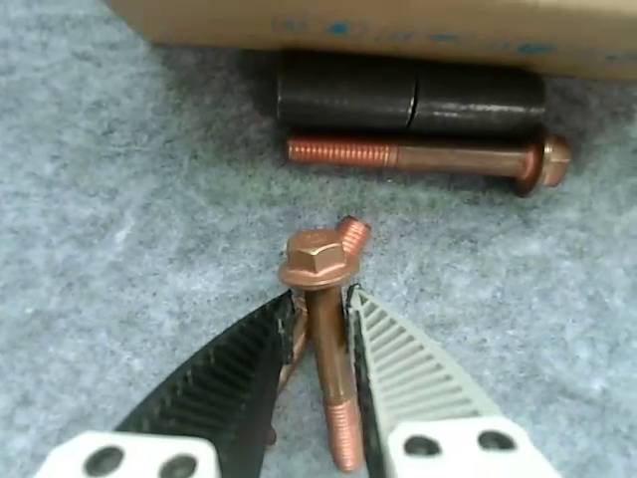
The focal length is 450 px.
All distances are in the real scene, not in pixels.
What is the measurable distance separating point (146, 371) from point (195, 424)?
0.058m

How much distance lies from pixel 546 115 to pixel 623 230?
0.044 metres

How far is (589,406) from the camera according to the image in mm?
146

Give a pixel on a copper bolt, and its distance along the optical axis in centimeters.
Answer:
[325, 340], 12.1 centimeters

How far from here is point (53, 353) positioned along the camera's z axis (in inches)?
5.02

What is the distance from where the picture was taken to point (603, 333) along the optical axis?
143 millimetres

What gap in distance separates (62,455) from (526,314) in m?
0.126

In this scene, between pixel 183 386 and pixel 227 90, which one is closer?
pixel 183 386

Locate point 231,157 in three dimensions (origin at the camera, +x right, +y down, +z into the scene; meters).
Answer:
(-0.024, -0.023, 0.125)

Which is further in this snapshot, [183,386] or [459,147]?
[459,147]

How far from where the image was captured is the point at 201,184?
0.412 ft

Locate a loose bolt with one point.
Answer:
[428,158]

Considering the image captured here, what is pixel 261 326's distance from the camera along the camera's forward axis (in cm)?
11.1

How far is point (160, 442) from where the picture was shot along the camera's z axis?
2.86 inches

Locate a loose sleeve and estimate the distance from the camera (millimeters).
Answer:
[408, 95], 112 millimeters

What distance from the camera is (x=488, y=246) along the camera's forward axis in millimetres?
136

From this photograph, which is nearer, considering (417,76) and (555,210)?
(417,76)

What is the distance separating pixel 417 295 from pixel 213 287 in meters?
0.061

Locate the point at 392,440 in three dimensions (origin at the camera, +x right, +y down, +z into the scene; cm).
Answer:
(1.2, 3.3, 7.4)

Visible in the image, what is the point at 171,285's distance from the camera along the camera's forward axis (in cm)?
12.8
